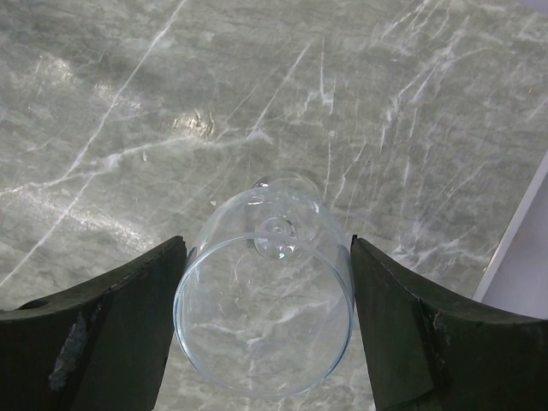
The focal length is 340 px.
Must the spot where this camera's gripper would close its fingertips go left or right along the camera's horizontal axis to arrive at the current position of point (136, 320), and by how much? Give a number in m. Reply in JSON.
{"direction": "left", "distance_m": 0.036}

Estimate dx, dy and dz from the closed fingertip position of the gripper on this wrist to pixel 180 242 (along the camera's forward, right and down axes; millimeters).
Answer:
(-12, -36, -3)

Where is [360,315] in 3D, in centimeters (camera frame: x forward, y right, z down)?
(13.1, 3.1, 4.4)

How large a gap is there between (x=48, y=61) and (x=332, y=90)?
0.854ft

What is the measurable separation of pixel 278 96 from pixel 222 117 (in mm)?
55

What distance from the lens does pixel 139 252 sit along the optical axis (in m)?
0.32

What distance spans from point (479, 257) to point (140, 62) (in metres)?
0.36

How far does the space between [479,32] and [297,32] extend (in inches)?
6.38

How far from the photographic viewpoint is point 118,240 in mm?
322

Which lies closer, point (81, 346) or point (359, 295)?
point (81, 346)

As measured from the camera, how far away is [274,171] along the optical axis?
12.33 inches

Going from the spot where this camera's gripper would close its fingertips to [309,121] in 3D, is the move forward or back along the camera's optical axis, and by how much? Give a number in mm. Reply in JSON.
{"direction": "forward", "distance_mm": 158}

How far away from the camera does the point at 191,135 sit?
0.31m

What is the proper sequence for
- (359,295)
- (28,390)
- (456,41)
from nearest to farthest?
1. (28,390)
2. (359,295)
3. (456,41)

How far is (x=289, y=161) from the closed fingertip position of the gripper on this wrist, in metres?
0.17

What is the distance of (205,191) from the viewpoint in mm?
316

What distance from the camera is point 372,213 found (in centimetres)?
31.7

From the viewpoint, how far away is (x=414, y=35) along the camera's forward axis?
29.8cm

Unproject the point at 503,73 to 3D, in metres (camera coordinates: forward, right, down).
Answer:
(0.301, 0.202, -0.118)

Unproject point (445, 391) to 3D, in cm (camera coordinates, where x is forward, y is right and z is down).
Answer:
(6.7, 3.3, 3.8)

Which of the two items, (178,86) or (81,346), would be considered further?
(178,86)

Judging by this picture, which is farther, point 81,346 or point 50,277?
point 50,277

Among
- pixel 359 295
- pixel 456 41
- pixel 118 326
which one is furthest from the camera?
pixel 456 41

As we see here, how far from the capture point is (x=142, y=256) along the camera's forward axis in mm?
116

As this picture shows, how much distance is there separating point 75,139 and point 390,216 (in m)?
0.30

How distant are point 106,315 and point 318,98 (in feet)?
0.88

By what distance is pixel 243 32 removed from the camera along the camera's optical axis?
0.982 feet
